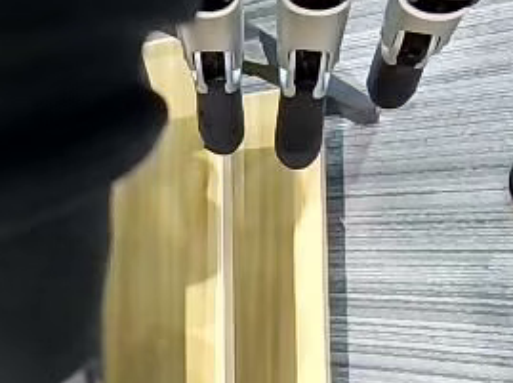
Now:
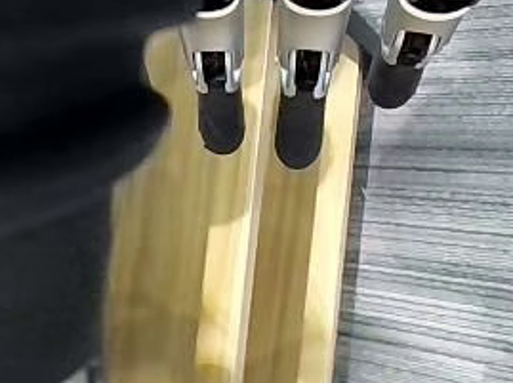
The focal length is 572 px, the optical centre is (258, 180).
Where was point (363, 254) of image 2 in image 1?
[349, 283]
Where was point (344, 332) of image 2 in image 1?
[339, 363]
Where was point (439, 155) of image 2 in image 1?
[412, 179]
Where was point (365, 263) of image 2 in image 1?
[352, 292]
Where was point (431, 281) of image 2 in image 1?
[419, 303]
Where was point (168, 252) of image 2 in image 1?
[151, 317]
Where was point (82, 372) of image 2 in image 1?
on the gripper
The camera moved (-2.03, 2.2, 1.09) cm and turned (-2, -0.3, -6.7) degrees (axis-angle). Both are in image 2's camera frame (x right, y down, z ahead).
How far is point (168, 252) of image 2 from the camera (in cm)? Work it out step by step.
In image 1: (151, 317)
Lens distortion: small
With the camera's turn undone = (151, 317) rotated by (2, 0.3, 6.7) degrees = (141, 283)
Parallax in y = 283 - 252 = 31 px
Pixels from centre = 283 - 180 = 103 px
Depth = (focal length * move down - pixels from centre * move ahead) / parallax = (572 * 2.2 - 103 * 1.09) / 31 = (1258.4 - 112.27) / 31 = 1146.13 / 31 = 37.0 cm
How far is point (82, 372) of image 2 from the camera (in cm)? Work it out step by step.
In image 1: it moves with the camera, so can't triangulate
Estimated depth ~ 5.9 cm
